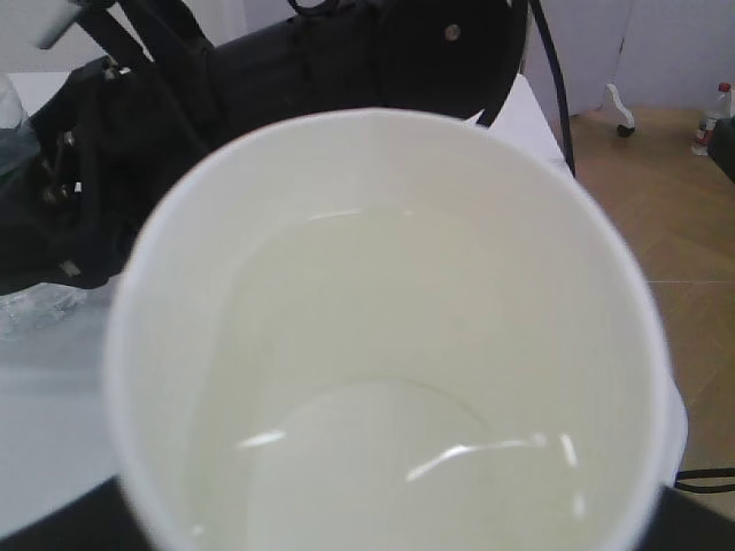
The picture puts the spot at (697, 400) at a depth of 108 cm.
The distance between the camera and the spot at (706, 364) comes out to 114 cm.
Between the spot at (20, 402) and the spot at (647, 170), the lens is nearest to the spot at (20, 402).
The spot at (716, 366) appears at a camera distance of 114 cm.
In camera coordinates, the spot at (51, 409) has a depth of 24 cm.
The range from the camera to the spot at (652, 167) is 172 cm.
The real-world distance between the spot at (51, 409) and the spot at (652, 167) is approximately 181 cm.
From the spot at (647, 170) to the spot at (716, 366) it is 75 cm.
